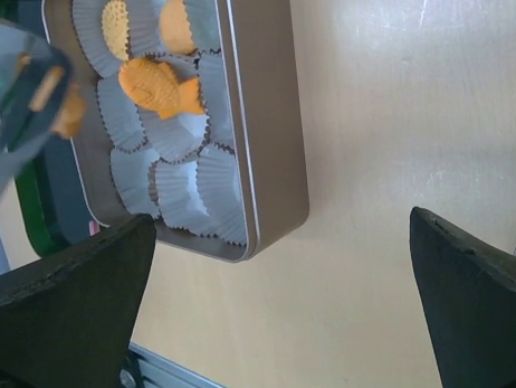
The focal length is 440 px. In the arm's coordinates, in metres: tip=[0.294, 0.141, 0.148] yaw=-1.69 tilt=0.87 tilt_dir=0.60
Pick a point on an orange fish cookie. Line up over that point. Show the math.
Orange fish cookie: at (149, 82)
Spot straight below the gripper: (421, 154)
Gap right in the picture ≈ -0.178 m
Gap up in the picture ≈ 0.035 m
Picture right, in the arm's axes = (cos(yaw), sin(yaw)) = (cos(-1.69), sin(-1.69)) = (-0.119, -0.993)
Picture up, in the arm's axes = (-sin(yaw), cos(yaw)) = (0.993, -0.119)
Move = gap right × picture right + gap up × picture up = -0.178 × (-0.119, -0.993) + 0.035 × (0.993, -0.119) = (0.056, 0.173) m
Target = tip + move = (0.294, 0.141) + (0.056, 0.173) = (0.350, 0.314) m
Length of the move = √(0.056² + 0.173²) = 0.182 m
Already lined up (within 0.02 m)? 0.182 ≥ 0.02, so no
